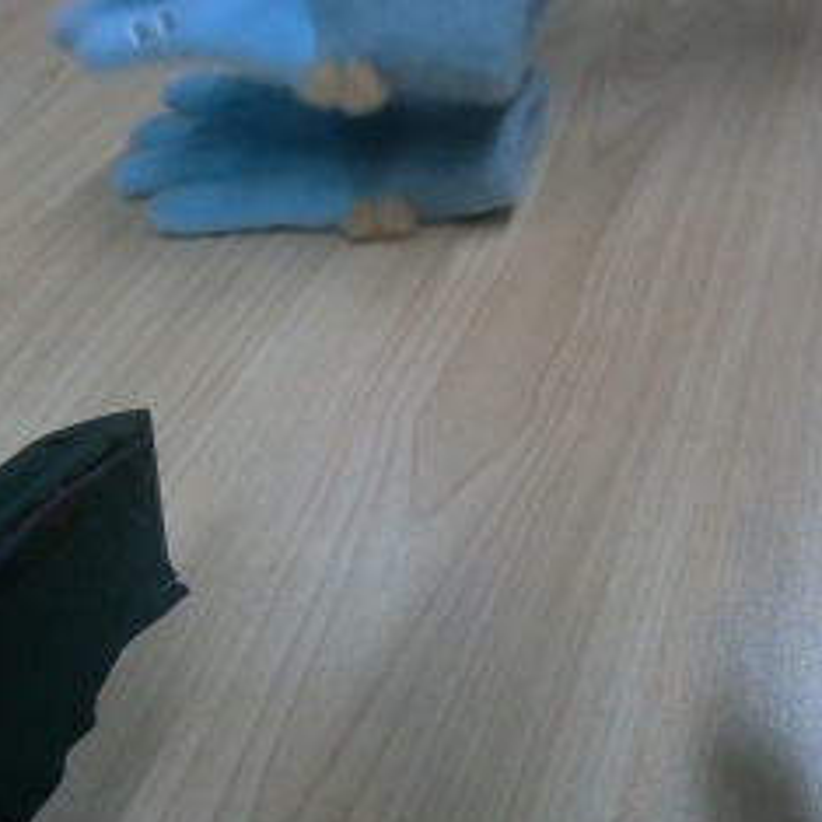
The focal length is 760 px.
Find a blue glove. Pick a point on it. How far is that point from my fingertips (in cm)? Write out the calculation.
Where the fingertips would meet: at (516, 470), depth: about 11.4 cm
Blue glove: at (351, 50), depth: about 16.9 cm
Forward = object depth - fingertip depth = 16.9 - 11.4 = 5.5 cm
Right of the fingertips: about -3.2 cm
Down from the fingertips: about -9.0 cm
Straight-line distance = sqrt(forward^2 + right^2 + down^2) = sqrt(5.5^2 + (-3.2)^2 + (-9.0)^2) = 11.0 cm
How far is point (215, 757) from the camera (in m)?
0.118
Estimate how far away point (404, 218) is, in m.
0.199
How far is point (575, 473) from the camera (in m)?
0.147
